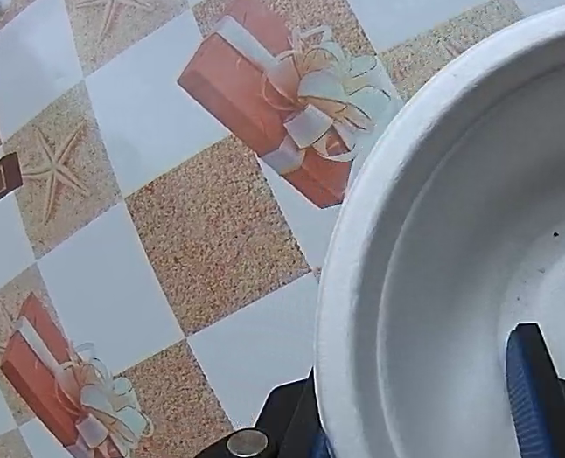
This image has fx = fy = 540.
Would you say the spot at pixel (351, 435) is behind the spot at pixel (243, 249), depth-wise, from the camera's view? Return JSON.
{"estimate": false}

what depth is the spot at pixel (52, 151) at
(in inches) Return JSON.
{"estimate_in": 9.9}

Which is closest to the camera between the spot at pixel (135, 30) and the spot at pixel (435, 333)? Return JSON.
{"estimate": "spot at pixel (435, 333)"}

